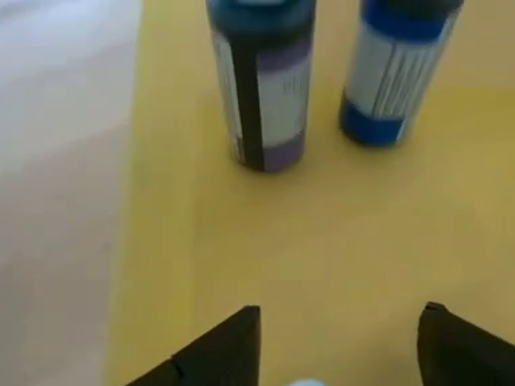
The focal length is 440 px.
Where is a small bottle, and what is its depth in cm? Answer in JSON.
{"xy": [261, 27], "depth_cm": 12.7}
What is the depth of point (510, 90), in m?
0.23
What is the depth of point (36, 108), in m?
0.21
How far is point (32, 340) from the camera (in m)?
0.16
